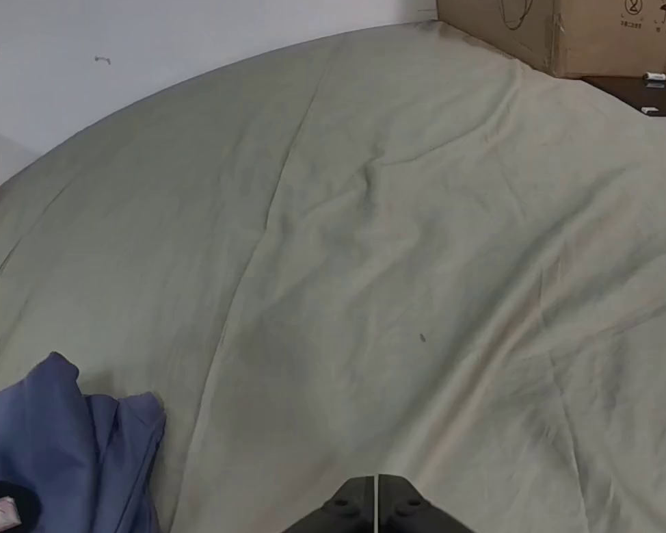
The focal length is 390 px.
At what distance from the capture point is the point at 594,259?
0.236 meters

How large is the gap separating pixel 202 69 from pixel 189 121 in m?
0.460

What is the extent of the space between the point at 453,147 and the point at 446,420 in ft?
0.936

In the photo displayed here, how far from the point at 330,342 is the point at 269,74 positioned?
0.681 metres

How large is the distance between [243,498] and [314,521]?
0.127 m

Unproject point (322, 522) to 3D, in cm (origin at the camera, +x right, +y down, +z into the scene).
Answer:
(-0.4, 5.8, 7.6)

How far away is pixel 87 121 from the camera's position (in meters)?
0.996

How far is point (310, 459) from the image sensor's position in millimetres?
186

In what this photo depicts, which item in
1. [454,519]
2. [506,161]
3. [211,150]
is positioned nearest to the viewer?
[454,519]

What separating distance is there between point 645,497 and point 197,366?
27.9 cm

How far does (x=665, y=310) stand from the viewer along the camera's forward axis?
0.192 metres

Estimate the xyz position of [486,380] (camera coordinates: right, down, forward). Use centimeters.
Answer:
(8.4, 6.1, 19.4)

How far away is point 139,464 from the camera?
191 millimetres

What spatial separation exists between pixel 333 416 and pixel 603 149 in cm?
37.9

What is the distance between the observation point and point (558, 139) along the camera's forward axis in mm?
359

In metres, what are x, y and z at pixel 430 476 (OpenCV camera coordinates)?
(0.046, 0.101, 0.165)

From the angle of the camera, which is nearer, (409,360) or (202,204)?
(409,360)

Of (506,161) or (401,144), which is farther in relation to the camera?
(401,144)

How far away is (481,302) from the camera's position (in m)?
0.233

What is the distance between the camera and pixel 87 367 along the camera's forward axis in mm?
276

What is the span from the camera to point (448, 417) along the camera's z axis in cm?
18.5

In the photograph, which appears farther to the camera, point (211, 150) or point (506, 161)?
point (211, 150)

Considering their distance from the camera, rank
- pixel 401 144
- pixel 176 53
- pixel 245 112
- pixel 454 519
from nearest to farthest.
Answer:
pixel 454 519
pixel 401 144
pixel 245 112
pixel 176 53
